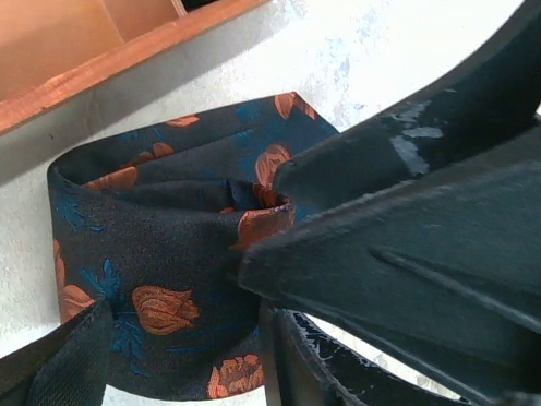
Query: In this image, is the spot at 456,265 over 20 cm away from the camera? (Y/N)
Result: N
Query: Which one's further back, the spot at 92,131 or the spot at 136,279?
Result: In terms of distance to the camera, between the spot at 92,131 and the spot at 136,279 the larger belongs to the spot at 92,131.
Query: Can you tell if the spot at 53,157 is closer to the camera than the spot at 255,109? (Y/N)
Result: Y
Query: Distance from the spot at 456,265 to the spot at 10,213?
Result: The estimated distance from the spot at 456,265 to the spot at 10,213 is 15.4 cm.
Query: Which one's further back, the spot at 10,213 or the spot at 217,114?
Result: Comparing the spot at 10,213 with the spot at 217,114, the object at greater depth is the spot at 217,114.
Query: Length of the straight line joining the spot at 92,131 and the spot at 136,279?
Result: distance from the spot at 92,131 to the spot at 136,279 is roughly 7.5 cm
